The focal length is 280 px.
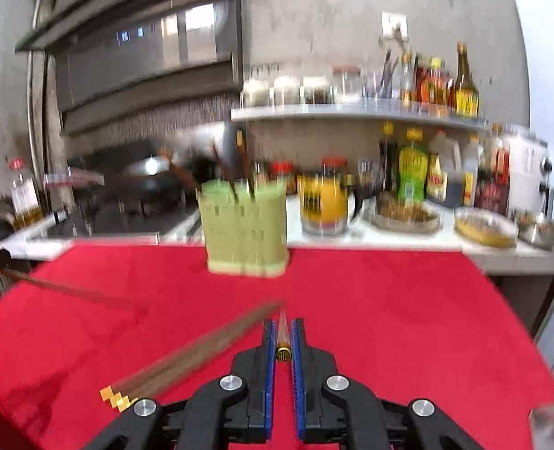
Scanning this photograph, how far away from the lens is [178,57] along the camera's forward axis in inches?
31.29

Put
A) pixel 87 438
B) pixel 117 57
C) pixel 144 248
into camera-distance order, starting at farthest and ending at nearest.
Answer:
pixel 117 57, pixel 144 248, pixel 87 438

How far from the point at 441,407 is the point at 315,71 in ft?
3.002

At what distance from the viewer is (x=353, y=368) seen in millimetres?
256

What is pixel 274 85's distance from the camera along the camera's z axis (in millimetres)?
761

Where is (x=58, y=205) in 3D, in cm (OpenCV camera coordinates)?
(-119.2, -15.0, 117.3)

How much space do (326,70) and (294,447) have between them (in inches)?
37.13

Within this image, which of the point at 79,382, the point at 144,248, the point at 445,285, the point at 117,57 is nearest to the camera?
the point at 79,382

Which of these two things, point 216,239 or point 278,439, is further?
point 216,239

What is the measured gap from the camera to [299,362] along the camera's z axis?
0.086 m

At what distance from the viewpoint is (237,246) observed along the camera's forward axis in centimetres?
44.8

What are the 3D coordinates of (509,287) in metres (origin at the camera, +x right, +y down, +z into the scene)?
(0.759, 0.175, 0.651)

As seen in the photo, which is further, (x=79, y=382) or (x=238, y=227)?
(x=238, y=227)

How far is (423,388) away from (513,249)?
1.673ft

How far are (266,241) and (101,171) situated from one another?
1.023m

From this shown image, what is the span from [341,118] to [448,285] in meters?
0.646

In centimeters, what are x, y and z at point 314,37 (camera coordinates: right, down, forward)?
(11.7, -62.4, 76.1)

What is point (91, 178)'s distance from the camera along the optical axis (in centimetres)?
62.8

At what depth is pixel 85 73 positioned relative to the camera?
838 mm

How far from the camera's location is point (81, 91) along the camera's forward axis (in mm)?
871

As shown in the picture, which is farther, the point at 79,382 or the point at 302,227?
the point at 302,227

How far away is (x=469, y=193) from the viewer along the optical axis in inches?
28.58

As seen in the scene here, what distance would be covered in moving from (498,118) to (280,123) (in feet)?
2.638
